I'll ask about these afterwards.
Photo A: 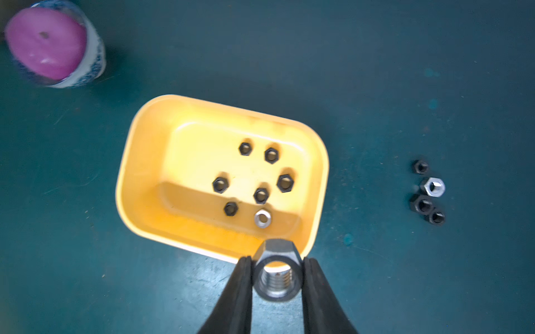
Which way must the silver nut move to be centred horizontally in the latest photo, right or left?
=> left
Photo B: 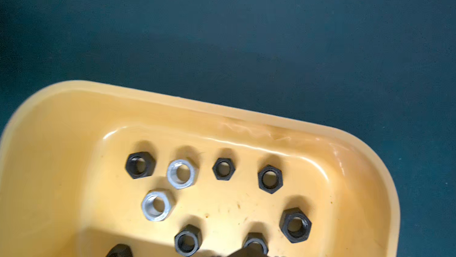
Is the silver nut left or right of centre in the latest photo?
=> left
